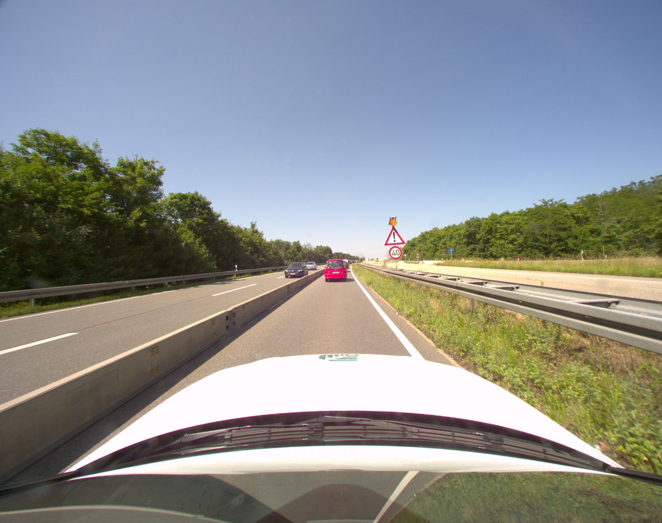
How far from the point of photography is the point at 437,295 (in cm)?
720

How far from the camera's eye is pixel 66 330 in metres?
5.98

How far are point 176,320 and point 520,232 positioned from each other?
54.9 metres

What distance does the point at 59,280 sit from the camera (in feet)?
34.9

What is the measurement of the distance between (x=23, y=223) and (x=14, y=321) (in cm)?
579

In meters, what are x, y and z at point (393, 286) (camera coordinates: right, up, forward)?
(2.46, -1.12, 10.53)

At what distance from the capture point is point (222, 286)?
16.1 m

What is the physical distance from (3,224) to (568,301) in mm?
16921

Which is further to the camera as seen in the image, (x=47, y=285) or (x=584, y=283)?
(x=47, y=285)

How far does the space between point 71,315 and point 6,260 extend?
5511 mm

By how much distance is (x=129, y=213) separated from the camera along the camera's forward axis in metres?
15.7

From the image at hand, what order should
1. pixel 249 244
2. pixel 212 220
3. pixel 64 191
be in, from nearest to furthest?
pixel 64 191, pixel 212 220, pixel 249 244

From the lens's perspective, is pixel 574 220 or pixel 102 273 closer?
pixel 102 273

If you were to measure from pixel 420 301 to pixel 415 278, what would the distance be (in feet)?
8.95

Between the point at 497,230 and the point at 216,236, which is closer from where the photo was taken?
the point at 216,236

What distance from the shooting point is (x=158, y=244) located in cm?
1747

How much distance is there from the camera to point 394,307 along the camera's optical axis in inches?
293

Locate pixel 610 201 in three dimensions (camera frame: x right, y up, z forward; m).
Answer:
(45.03, 9.47, 40.56)

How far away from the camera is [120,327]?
613 cm

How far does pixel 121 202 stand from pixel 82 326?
15.3 m

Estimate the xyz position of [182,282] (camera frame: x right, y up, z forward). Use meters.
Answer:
(-10.23, -1.50, 16.52)

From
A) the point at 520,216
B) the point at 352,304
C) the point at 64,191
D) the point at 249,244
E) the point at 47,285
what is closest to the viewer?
the point at 352,304

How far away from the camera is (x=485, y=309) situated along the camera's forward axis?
4837 mm
